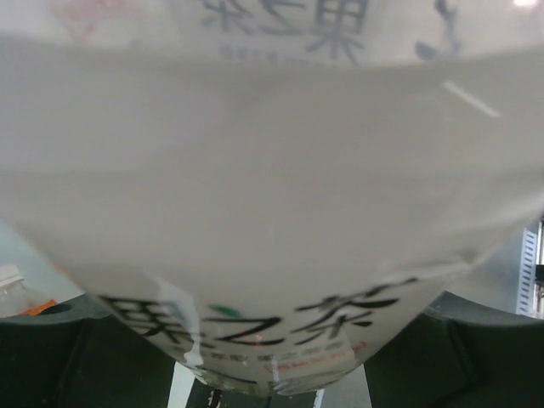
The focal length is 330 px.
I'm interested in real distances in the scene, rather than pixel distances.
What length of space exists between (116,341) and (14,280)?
29.8 centimetres

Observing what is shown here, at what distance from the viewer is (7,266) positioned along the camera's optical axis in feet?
0.960

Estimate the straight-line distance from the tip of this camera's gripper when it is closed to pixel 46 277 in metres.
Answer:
0.292

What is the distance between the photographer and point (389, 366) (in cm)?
8.4

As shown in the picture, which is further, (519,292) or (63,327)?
(519,292)

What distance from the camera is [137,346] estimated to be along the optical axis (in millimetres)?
78

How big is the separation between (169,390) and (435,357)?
78mm

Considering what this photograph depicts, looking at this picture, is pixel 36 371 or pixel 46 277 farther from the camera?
pixel 46 277

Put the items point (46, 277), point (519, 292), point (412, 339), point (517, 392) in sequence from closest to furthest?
point (517, 392) → point (412, 339) → point (46, 277) → point (519, 292)

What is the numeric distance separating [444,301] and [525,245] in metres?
0.655

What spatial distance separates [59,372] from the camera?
2.17 inches

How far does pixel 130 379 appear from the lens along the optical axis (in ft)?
0.244

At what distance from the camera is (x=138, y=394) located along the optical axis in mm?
80

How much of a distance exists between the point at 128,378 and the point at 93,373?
14 mm

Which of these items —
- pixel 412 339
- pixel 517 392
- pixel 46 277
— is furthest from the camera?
pixel 46 277

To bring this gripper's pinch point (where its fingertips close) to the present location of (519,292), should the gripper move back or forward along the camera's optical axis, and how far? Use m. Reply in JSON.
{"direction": "forward", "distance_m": 0.408}

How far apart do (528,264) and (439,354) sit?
26.48 inches

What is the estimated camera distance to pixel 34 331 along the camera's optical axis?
0.149 ft

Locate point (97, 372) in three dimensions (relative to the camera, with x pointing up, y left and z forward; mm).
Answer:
(-31, 34, 62)

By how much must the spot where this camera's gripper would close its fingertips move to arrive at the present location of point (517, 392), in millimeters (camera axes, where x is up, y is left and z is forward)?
(-8, -35, -105)

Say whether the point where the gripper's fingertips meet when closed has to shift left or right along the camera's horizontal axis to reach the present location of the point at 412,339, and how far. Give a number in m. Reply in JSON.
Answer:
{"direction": "right", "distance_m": 0.031}

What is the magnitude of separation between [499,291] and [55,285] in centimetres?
63.1

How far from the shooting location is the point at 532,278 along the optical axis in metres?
0.576

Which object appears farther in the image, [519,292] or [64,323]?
[519,292]

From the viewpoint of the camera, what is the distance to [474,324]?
0.049m

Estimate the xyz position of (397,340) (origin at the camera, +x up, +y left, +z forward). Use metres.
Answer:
(-0.032, -0.029, 0.078)

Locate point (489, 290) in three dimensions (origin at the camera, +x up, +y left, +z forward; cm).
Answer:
(-13.6, -35.0, 53.7)
